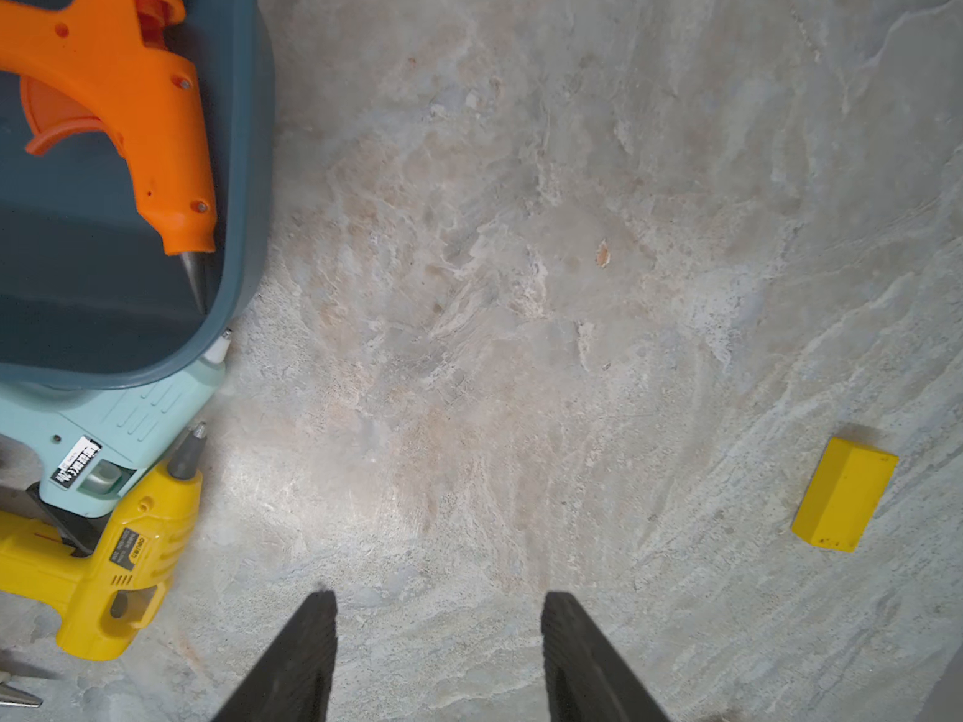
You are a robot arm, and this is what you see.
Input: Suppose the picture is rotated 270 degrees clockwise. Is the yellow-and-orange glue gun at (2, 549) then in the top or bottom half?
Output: Bottom
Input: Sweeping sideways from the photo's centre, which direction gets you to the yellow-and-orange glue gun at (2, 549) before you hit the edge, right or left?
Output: Left
